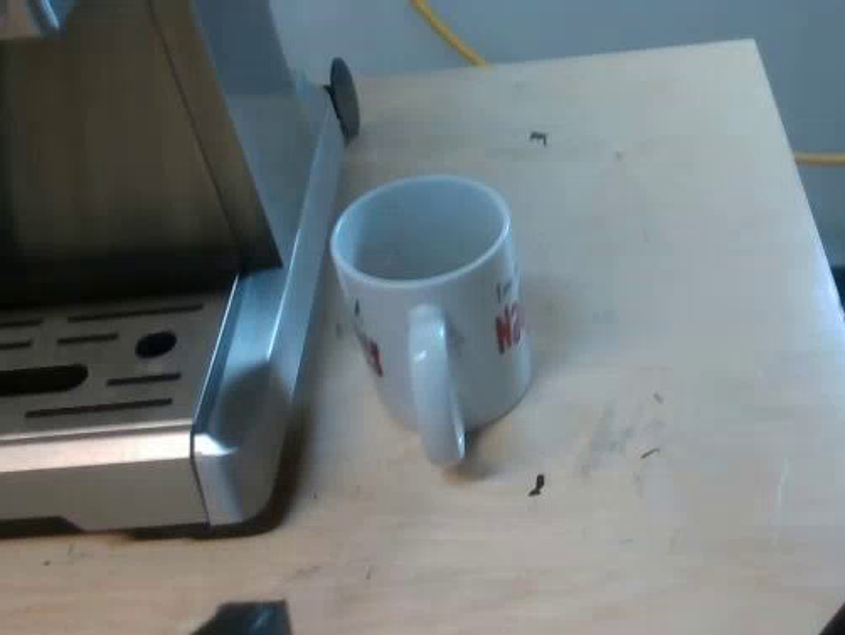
Question: Give me the longest visible dimension of the white glazed mug at pixel (x=430, y=304). Measure in cm.
Answer: 13.4 centimeters

Question: The white glazed mug at pixel (x=430, y=304) — how wide is it in reality (cm)?
Answer: 7.6 centimeters

Question: the depth at the white glazed mug at pixel (x=430, y=304) (cm)?
Answer: 44.1 centimeters

